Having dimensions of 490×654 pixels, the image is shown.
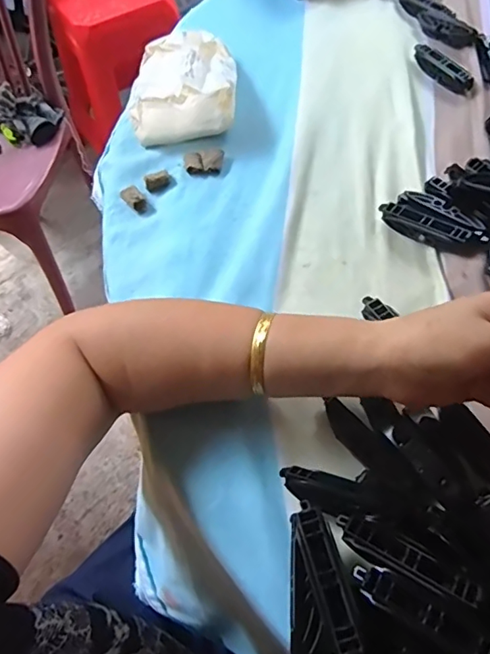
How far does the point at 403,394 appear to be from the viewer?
11.82 inches

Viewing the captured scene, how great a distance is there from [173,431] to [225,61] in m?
0.41

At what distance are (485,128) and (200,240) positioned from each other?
303 mm

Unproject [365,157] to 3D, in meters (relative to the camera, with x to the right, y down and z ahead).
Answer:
(0.114, -0.161, 0.485)

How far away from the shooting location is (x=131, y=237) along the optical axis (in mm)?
459

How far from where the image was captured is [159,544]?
428 mm

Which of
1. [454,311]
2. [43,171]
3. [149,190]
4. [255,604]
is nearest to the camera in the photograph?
[454,311]

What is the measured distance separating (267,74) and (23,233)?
28.27 inches

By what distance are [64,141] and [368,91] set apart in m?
0.92

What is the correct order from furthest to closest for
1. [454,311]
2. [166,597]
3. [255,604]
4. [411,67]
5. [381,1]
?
1. [381,1]
2. [411,67]
3. [166,597]
4. [255,604]
5. [454,311]

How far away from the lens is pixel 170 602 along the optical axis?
440 mm

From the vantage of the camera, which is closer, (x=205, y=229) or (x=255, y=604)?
(x=255, y=604)

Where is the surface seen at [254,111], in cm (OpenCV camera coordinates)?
(1.0, -22.6, 53.6)

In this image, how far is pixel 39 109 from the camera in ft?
3.83

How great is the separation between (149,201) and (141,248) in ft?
0.18

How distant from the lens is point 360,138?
499mm

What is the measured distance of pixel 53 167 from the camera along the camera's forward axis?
116.1cm

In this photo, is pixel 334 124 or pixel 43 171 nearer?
pixel 334 124

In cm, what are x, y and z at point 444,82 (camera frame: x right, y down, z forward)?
(21.2, -25.9, 53.9)

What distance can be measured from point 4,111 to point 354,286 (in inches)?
43.01

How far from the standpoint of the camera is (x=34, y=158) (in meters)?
1.16

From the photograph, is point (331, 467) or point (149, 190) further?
point (149, 190)

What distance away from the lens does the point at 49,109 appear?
117.7cm
